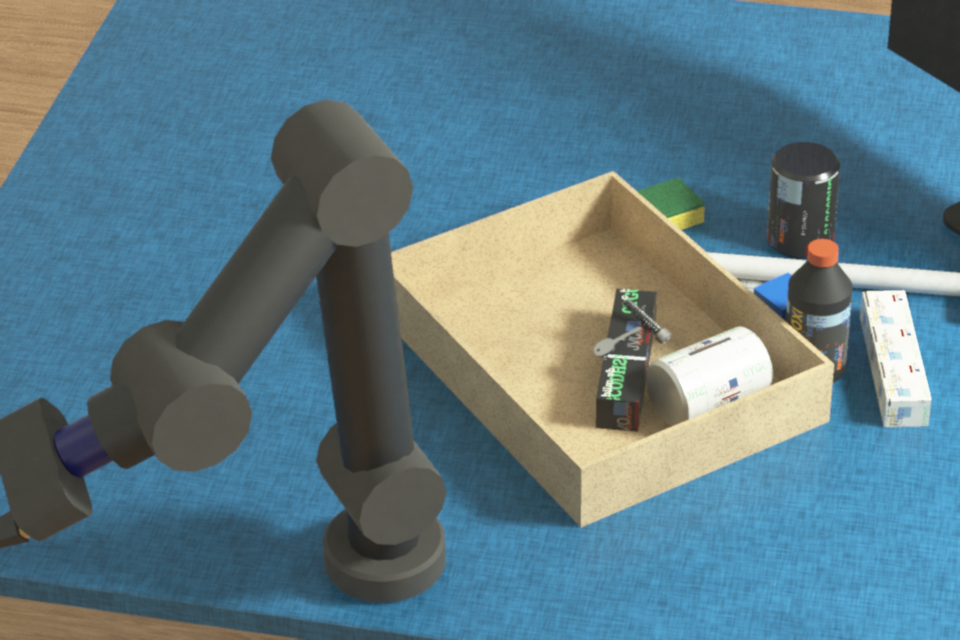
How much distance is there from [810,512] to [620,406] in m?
0.221

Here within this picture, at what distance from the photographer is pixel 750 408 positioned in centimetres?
263.3

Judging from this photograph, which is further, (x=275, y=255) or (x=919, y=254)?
(x=919, y=254)

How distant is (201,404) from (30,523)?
0.587 feet

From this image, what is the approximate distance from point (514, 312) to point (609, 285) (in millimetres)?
113

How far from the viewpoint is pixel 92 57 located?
3.280 metres

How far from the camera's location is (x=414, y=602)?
251.3 centimetres

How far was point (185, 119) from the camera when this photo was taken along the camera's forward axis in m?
3.168

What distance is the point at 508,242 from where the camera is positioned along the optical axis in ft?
9.521

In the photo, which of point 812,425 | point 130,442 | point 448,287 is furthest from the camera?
point 448,287

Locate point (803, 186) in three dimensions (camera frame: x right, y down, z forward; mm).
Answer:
(348, -143, 2867)

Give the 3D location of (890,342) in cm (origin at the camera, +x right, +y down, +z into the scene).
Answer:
(42.4, 2.3, 275.4)

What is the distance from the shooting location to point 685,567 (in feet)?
8.350

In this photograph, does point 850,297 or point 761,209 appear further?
point 761,209

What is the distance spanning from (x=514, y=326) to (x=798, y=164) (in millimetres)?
356

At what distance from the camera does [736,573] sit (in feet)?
8.325

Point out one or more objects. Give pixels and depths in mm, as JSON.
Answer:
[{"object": "bolt", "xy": [648, 322], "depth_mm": 2761}, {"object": "can", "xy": [708, 375], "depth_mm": 2666}]

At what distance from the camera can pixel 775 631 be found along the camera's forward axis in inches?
97.45
